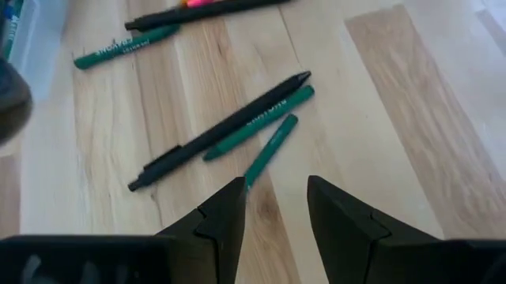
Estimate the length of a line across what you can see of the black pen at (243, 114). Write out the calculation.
Actual span ≈ 14.5 cm
Edges: (128, 186), (310, 73)
Apparent span = √((310 - 128)² + (186 - 73)²) = 214 px
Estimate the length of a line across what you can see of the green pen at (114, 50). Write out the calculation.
Actual span ≈ 8.7 cm
Edges: (75, 65), (179, 27)
Apparent span = √((179 - 75)² + (65 - 27)²) = 111 px
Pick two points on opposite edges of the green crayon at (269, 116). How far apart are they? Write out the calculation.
Actual span ≈ 8.8 cm
Edges: (205, 159), (313, 88)
Apparent span = √((313 - 205)² + (159 - 88)²) = 129 px
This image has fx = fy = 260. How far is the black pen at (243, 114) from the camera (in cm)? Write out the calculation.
Distance = focal length × actual span / apparent span = 260 × 14.5 / 214 = 17.6 cm
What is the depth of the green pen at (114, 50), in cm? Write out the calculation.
Distance = focal length × actual span / apparent span = 260 × 8.7 / 111 = 20.4 cm
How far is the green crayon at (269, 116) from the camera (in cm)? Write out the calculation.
Distance = focal length × actual span / apparent span = 260 × 8.8 / 129 = 17.7 cm
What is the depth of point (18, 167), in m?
0.186
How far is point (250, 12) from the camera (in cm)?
20.6
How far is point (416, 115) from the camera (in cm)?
16.9
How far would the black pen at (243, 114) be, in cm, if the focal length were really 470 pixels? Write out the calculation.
Distance = focal length × actual span / apparent span = 470 × 14.5 / 214 = 31.8 cm
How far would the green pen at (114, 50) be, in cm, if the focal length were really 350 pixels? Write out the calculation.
Distance = focal length × actual span / apparent span = 350 × 8.7 / 111 = 27.4 cm
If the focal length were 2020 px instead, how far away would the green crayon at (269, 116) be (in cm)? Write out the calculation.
Distance = focal length × actual span / apparent span = 2020 × 8.8 / 129 = 137.8 cm
